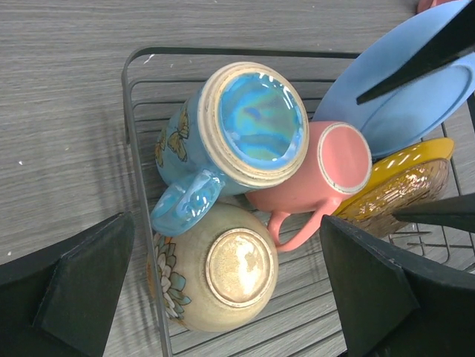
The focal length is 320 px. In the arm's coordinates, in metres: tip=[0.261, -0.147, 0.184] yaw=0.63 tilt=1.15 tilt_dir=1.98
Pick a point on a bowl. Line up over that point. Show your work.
Bowl: pixel (217, 268)
Going straight down, the gripper lands at: (184, 228)
Error right in the image ≈ 0.034 m
Error up in the image ≈ -0.026 m
Image right, in the arm's axes = (cos(yaw), sin(yaw)) = (cos(0.63), sin(0.63)) = (0.808, 0.589)
Image up, in the arm's axes = (-sin(yaw), cos(yaw)) = (-0.589, 0.808)
Move = error right × image right + error up × image up = 0.034 × (0.808, 0.589) + (-0.026) × (-0.589, 0.808) = (0.043, -0.001) m
Target = tip + move = (0.261, -0.147) + (0.043, -0.001) = (0.304, -0.148) m
Distance to move = √(0.043² + (-0.001)²) = 0.043 m
Lined up already (within 0.02 m)? 0.043 ≥ 0.02, so no
